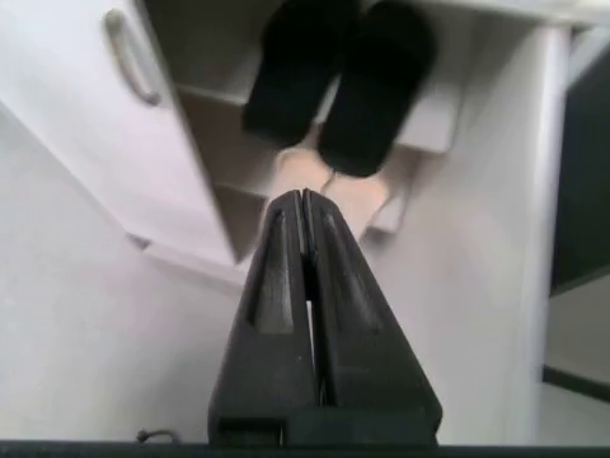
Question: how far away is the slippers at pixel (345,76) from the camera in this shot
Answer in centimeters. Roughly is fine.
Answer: About 45cm.

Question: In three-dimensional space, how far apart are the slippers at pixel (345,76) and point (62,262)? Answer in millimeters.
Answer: About 921mm.

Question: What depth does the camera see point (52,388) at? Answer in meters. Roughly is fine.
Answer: About 0.92m.

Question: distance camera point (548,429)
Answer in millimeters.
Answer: About 921mm.

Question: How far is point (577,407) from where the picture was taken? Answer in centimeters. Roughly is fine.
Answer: About 95cm.

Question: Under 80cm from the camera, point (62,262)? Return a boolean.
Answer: False

